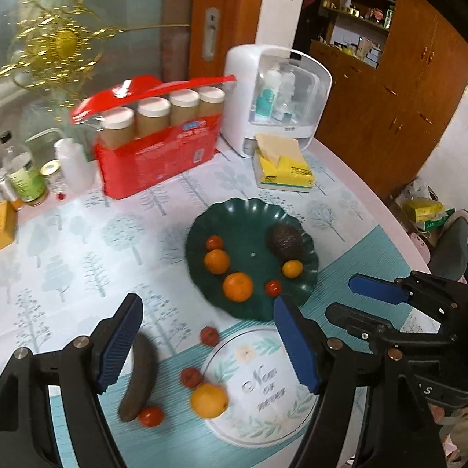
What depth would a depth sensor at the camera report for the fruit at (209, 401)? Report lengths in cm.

22.8 centimetres

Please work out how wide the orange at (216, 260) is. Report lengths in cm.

3.9 centimetres

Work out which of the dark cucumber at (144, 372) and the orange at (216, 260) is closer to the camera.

The dark cucumber

